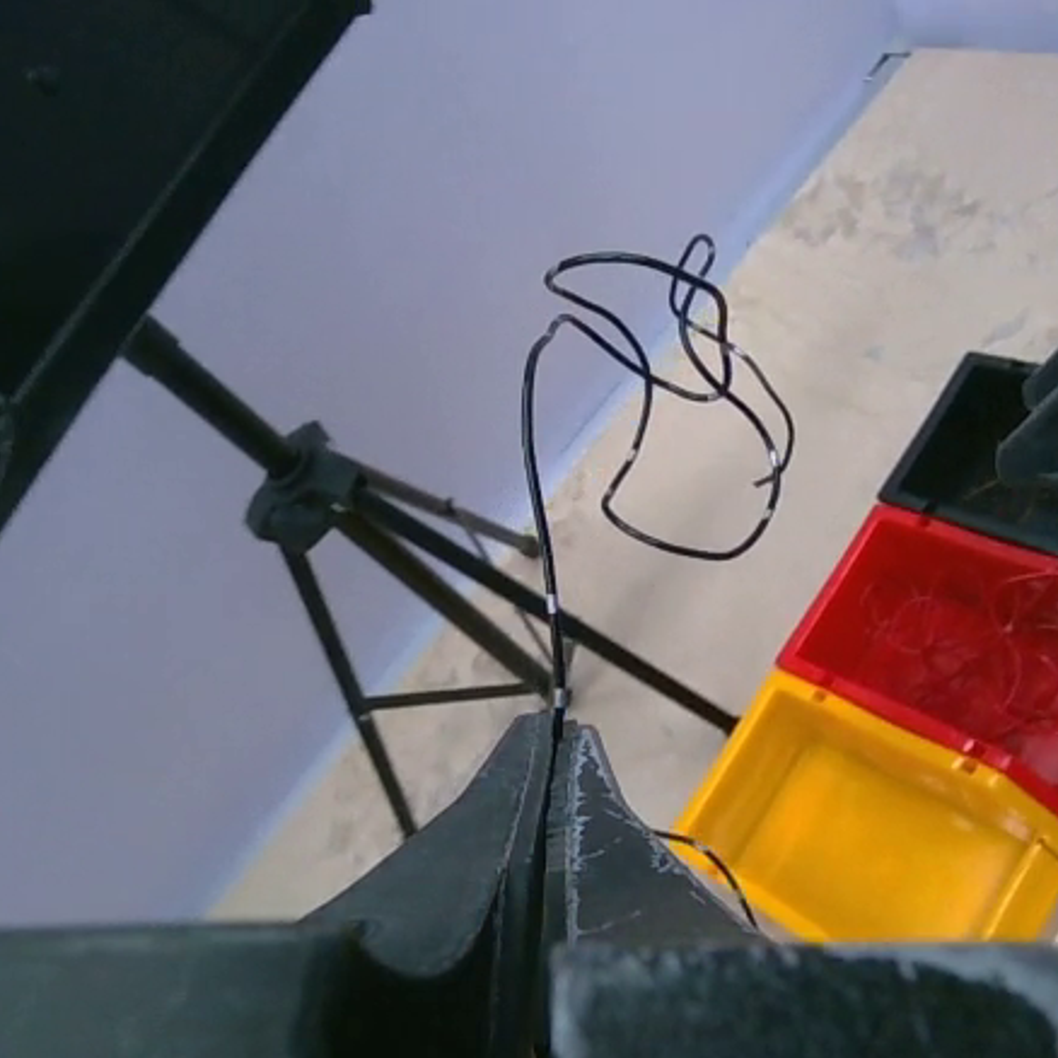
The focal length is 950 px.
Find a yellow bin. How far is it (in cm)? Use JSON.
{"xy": [858, 829], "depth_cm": 55.3}
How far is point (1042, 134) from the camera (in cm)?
76.4
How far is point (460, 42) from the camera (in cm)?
64.1
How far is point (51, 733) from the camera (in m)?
0.65
